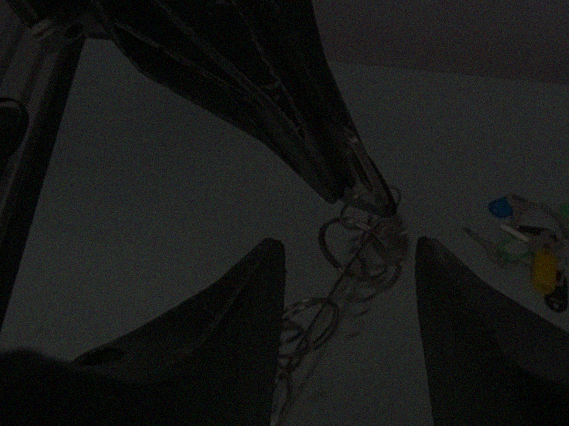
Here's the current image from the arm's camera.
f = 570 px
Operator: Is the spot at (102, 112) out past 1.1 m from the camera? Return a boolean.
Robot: false
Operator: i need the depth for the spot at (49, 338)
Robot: around 0.426 m
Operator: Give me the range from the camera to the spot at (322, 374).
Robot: around 0.429 m
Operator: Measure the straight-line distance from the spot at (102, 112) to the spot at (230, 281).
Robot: around 0.514 m
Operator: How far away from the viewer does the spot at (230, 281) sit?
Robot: around 0.111 m
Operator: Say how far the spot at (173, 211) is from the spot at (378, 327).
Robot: around 0.203 m
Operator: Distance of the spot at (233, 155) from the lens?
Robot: around 0.568 m
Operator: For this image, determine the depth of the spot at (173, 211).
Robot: around 0.513 m
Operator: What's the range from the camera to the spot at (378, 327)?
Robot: around 0.461 m
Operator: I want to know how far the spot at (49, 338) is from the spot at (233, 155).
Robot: around 0.233 m
